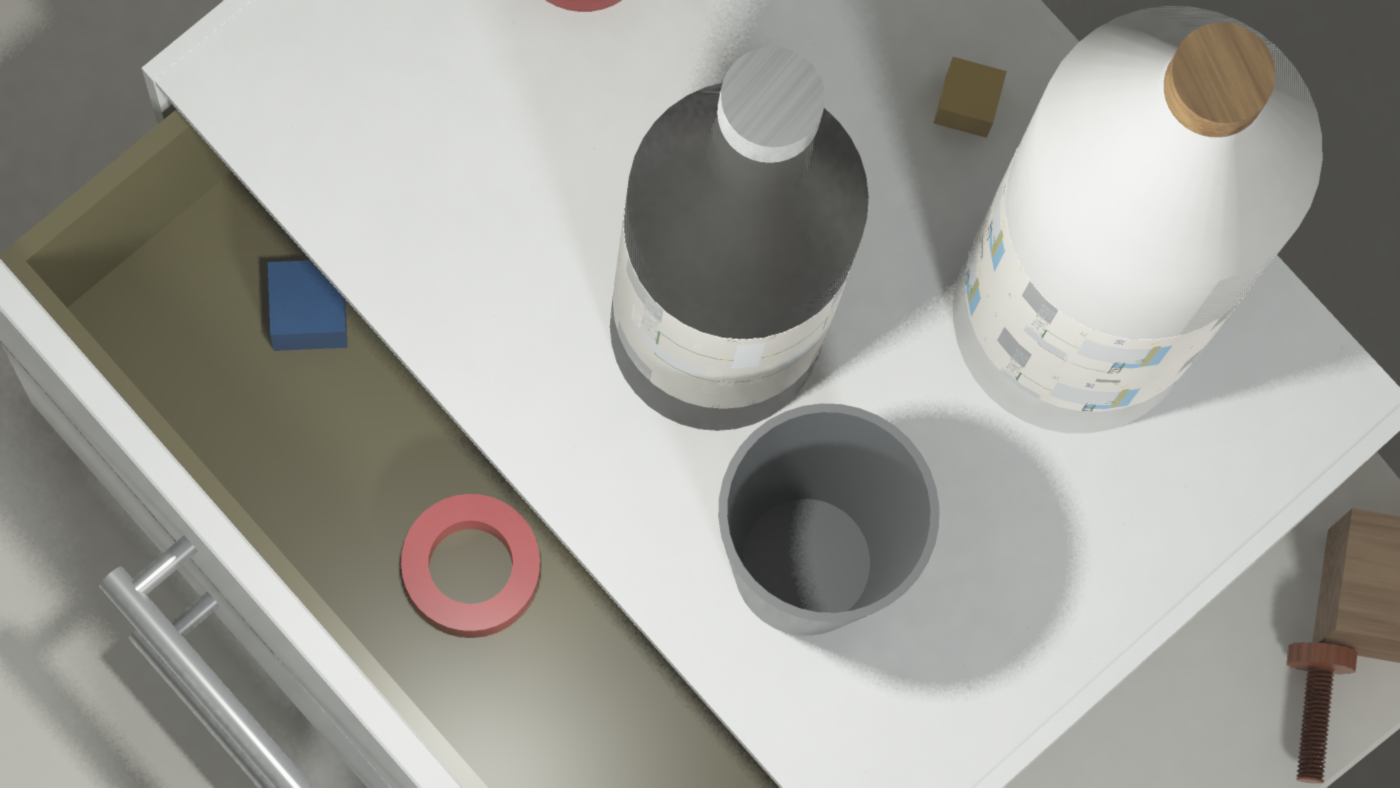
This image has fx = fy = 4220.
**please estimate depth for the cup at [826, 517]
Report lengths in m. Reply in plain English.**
About 1.49 metres from the camera.

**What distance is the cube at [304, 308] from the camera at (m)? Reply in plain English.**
Somewhere near 1.60 metres.

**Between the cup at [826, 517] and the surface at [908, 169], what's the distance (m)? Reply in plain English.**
They're about 0.13 metres apart.

